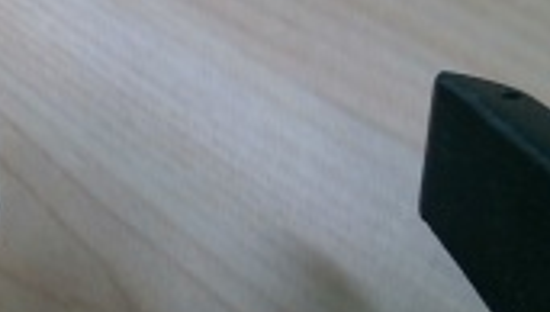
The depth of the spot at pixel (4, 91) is 4.9 inches.
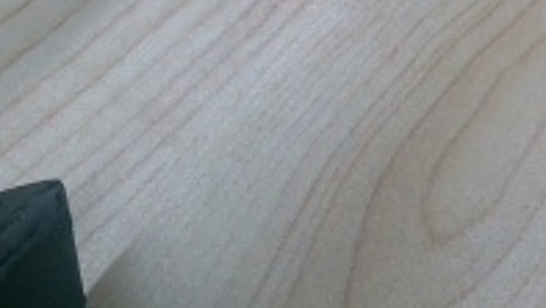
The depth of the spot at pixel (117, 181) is 4.2 inches.
